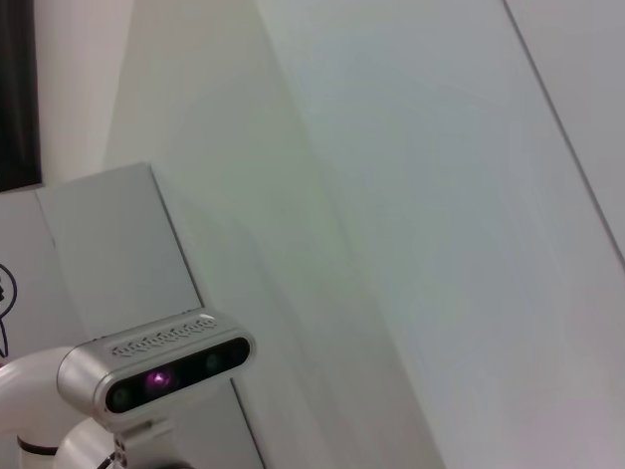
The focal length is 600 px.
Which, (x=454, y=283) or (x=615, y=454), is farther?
(x=454, y=283)

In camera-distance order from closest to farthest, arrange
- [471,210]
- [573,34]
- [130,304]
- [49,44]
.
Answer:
[573,34] → [471,210] → [130,304] → [49,44]

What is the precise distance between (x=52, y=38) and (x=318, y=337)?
1864 millimetres

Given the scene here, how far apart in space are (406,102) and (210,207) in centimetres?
92.5

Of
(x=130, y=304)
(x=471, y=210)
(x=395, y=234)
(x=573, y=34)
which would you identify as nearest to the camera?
(x=573, y=34)

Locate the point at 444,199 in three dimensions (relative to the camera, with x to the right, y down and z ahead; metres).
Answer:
(0.141, -0.037, 0.642)

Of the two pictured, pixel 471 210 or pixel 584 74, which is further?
pixel 471 210

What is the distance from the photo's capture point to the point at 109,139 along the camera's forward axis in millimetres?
2084

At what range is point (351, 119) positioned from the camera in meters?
0.750

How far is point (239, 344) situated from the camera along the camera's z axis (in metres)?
0.258

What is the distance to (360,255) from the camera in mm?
819

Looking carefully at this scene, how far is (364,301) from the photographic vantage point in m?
1.042

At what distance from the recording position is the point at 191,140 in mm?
1490

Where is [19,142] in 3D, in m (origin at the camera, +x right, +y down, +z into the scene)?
(-1.797, -0.562, 3.759)

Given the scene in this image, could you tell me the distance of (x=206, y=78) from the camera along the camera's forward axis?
131.7 centimetres

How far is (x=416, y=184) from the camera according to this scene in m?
0.676

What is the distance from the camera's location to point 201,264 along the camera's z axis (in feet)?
5.458

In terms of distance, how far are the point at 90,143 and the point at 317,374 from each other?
1502 millimetres

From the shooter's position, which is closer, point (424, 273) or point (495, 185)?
point (495, 185)

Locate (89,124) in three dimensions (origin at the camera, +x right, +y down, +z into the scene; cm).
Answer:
(-82.8, -40.6, 226.4)

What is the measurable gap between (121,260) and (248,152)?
676 mm

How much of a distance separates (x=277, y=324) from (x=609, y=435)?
2.930 feet

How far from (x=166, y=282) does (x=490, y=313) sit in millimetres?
1254
